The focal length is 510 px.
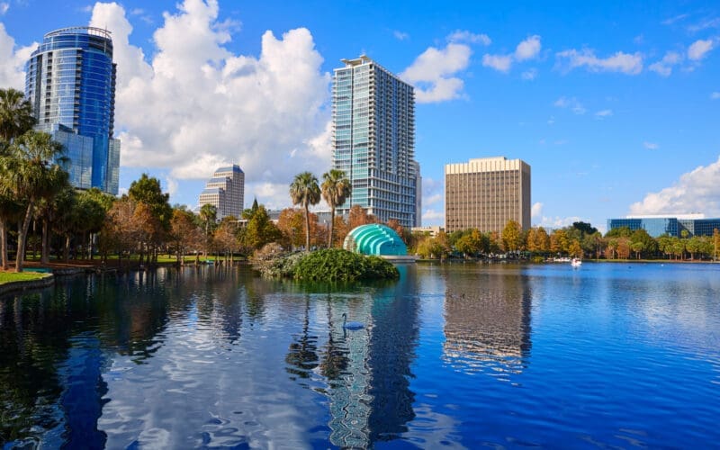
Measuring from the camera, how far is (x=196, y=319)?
22.0 meters

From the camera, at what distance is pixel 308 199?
211 feet

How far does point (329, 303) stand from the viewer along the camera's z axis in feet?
90.7

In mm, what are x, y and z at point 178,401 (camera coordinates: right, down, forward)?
(-3861, 3765, 10812)

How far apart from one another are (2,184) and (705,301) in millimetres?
49444

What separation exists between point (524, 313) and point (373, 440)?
58.7 ft

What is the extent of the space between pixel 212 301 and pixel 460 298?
14.8m

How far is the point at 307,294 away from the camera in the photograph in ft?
106

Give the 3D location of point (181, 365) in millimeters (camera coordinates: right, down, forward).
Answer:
(-4856, 3829, 13805)

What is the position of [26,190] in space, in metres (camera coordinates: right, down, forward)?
(-24.91, -2.59, 37.94)

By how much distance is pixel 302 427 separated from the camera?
31.0ft

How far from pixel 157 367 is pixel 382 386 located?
6.11m

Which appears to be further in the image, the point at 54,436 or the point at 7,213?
the point at 7,213

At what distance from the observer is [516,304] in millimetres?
28750

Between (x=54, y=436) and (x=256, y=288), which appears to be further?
(x=256, y=288)

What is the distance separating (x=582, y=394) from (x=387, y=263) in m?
38.7

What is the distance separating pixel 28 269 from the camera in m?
43.2

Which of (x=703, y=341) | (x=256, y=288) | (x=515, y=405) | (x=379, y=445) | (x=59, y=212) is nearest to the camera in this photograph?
(x=379, y=445)

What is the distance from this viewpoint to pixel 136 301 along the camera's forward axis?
28.0 m

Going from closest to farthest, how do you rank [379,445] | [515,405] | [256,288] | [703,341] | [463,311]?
[379,445], [515,405], [703,341], [463,311], [256,288]

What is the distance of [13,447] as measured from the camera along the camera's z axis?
8.28 meters

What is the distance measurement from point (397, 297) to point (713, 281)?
41.2m

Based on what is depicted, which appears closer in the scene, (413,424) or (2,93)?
(413,424)
